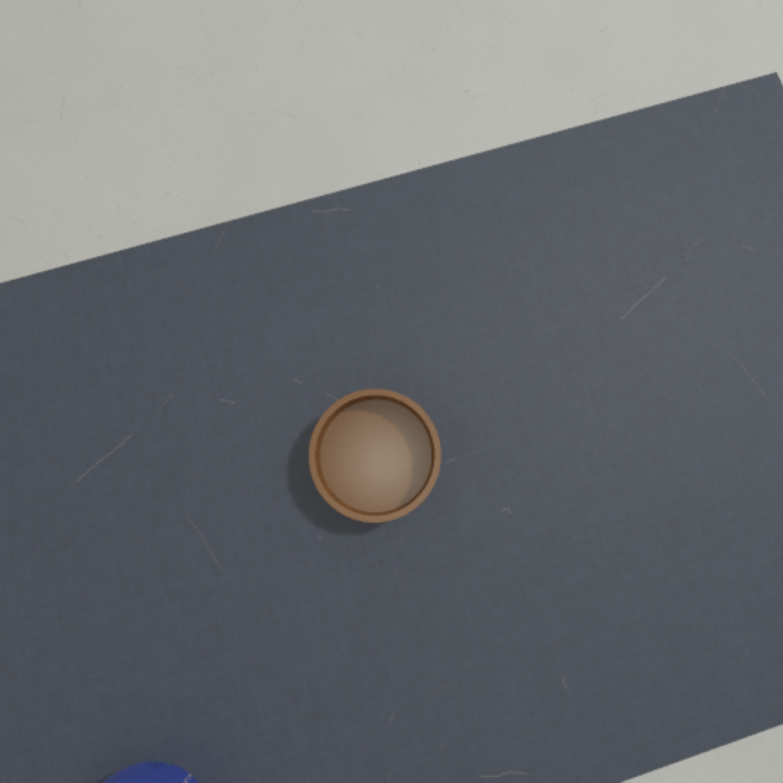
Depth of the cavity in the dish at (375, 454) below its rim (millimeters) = 18
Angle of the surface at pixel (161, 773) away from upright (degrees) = 7
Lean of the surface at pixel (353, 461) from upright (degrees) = 90
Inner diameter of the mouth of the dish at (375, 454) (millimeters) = 55
